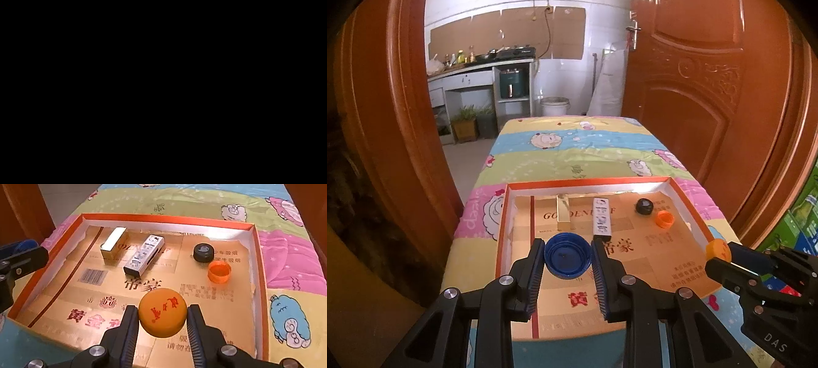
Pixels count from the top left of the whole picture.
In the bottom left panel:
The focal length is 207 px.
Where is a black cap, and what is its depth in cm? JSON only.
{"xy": [203, 252], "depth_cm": 28.3}
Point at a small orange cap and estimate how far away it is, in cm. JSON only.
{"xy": [219, 272], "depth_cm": 26.4}
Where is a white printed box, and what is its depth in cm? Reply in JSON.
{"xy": [143, 254], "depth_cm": 28.8}
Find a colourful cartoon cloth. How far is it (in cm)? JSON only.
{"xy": [199, 184], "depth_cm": 47.3}
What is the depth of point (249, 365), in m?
0.068
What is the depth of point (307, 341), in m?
0.183
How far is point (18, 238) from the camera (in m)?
0.317
